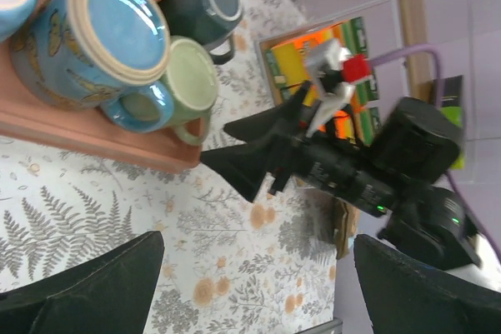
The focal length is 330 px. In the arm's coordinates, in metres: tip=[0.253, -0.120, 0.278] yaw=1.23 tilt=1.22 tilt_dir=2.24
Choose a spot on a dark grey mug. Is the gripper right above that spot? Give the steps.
Dark grey mug: at (208, 20)
Where the gripper would land: (22, 225)
Offset right in the picture ≈ 0.108 m
Offset up in the picture ≈ 0.205 m
Picture right, in the arm's axes = (cos(yaw), sin(yaw)) = (cos(1.23), sin(1.23)) = (0.334, 0.942)
Picture up, in the arm's axes = (-sin(yaw), cos(yaw)) = (-0.942, 0.334)
Move = offset right * picture right + offset up * picture up = 0.108 * (0.334, 0.942) + 0.205 * (-0.942, 0.334) = (-0.157, 0.170) m
Goal = tip + move = (0.253, -0.120) + (-0.157, 0.170) = (0.096, 0.050) m
Distance to move = sqrt((-0.157)^2 + 0.170^2) = 0.231 m
Lined up (within 0.02 m)? 0.231 >= 0.02, so no
